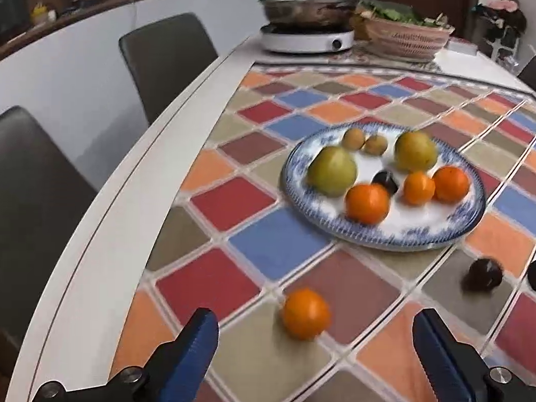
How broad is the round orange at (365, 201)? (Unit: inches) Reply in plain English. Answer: The true width of the round orange at (365, 201) is 1.5 inches.
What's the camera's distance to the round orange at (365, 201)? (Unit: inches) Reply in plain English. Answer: The z-distance from the camera to the round orange at (365, 201) is 10.2 inches.
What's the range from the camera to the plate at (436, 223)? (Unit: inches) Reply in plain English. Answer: The estimated depth of the plate at (436, 223) from the camera is 10.9 inches.
